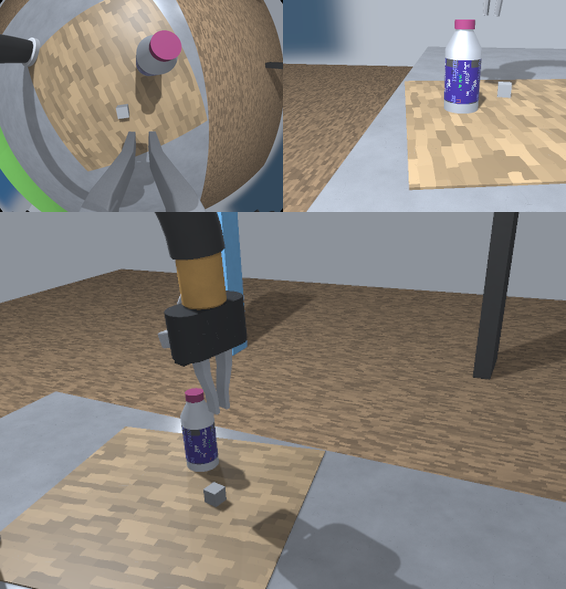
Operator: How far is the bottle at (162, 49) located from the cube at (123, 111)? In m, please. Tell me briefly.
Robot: 0.153 m or so.
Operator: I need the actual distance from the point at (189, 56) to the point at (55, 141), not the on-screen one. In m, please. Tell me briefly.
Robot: Roughly 0.454 m in a straight line.
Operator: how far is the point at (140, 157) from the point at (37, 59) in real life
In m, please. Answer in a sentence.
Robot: I'd say 0.417 m.
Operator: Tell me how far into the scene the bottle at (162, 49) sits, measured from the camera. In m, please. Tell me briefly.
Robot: Estimated at 0.088 m.
